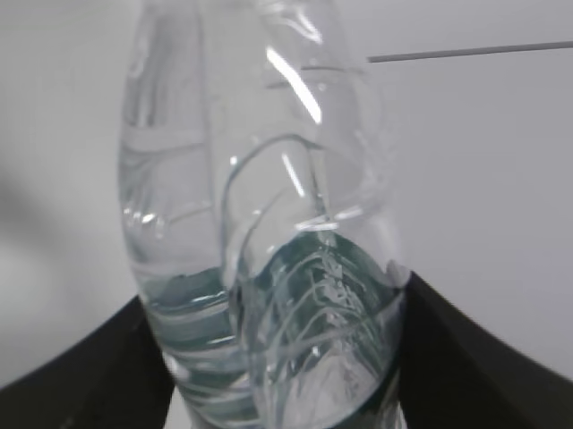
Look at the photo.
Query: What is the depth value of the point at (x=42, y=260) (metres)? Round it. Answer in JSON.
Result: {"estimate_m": 0.23}
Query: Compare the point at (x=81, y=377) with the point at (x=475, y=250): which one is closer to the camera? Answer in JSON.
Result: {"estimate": "point at (x=81, y=377)"}
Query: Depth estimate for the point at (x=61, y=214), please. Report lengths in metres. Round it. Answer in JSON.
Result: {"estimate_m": 0.24}
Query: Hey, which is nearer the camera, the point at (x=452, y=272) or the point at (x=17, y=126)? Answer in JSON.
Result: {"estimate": "point at (x=17, y=126)"}
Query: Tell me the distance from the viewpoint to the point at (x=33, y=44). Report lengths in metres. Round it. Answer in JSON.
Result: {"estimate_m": 0.22}
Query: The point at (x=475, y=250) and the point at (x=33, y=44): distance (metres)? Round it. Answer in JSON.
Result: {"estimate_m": 0.32}
